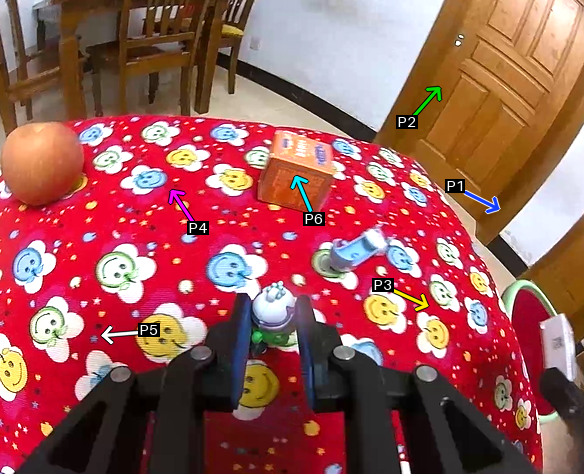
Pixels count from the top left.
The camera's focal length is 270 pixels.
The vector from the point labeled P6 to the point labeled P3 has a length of 5.7 inches.
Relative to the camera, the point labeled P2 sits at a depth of 51.2 inches.
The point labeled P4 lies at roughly 7.6 inches from the camera.
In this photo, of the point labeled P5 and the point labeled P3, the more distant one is the point labeled P3.
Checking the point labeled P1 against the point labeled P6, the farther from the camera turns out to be the point labeled P1.
